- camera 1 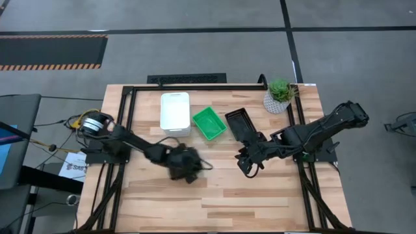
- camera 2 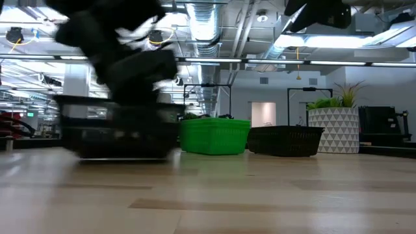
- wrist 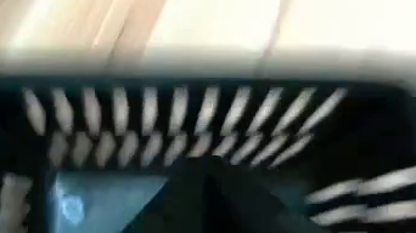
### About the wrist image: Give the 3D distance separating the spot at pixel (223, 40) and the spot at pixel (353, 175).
0.064m

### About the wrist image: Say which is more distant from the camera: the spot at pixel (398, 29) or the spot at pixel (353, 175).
the spot at pixel (398, 29)

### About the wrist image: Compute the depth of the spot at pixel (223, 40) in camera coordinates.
0.146m

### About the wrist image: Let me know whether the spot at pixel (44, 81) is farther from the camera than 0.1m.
no

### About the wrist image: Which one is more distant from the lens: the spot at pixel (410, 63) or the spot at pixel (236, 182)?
the spot at pixel (410, 63)

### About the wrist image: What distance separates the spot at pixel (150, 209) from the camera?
0.074m

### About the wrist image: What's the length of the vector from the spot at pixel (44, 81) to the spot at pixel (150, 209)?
0.039m

